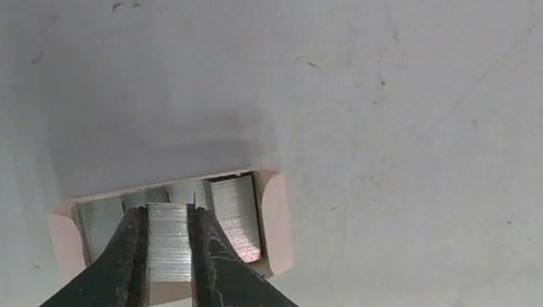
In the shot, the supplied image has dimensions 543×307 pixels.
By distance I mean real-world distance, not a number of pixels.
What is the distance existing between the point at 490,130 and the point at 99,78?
0.12 metres

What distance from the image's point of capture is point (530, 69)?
0.19 m

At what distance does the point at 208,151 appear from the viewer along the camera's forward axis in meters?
0.17

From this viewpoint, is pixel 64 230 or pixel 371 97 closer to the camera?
pixel 64 230

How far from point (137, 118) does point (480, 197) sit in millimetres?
113

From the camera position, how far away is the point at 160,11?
0.15 m

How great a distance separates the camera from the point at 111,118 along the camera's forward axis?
156 millimetres

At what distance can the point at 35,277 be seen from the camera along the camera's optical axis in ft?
0.52

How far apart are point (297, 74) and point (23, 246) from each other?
0.09 metres

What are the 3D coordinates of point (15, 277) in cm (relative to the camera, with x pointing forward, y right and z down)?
(15.6, -7.5, 3.6)

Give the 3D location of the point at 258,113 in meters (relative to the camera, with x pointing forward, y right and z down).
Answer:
(0.169, -0.004, -0.012)

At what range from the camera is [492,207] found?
0.20 metres

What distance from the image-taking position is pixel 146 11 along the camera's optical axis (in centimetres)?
15.4

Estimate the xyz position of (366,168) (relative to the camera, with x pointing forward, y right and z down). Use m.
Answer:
(0.182, 0.028, 0.005)

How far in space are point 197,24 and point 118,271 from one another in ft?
0.28

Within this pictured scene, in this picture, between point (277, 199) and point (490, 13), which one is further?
point (490, 13)

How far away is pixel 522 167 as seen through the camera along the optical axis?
19.8cm

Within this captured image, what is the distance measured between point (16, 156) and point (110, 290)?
0.259 ft

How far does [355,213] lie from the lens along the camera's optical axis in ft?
0.60

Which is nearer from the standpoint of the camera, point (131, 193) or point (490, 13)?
point (131, 193)

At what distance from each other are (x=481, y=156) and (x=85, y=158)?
0.12 meters
